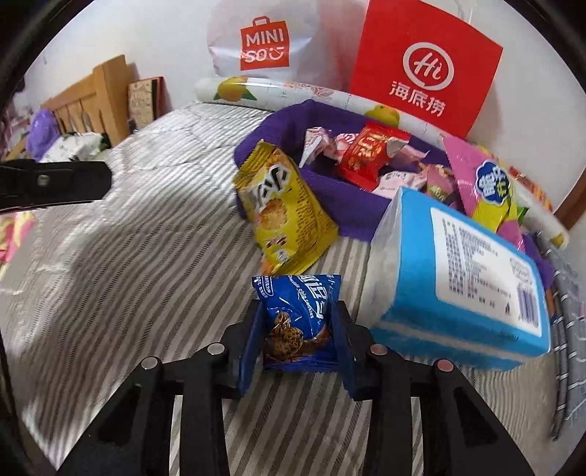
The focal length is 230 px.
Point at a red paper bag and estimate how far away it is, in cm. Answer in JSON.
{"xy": [426, 81], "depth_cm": 23.8}
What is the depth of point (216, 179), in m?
0.20
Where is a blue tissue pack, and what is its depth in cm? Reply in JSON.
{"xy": [448, 290], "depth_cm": 8.7}
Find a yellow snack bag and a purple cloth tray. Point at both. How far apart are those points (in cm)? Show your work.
Yellow snack bag: at (293, 230), depth ≈ 13.2 cm
Purple cloth tray: at (357, 210), depth ≈ 15.9 cm
Gap across the image ≈ 4.9 cm
Depth gap = 15.9 − 13.2 = 2.7 cm
Distance = √(gap across the image² + depth gap²) = √(4.9² + 2.7²) = 5.6 cm
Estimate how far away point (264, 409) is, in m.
0.09
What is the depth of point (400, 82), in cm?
26.0
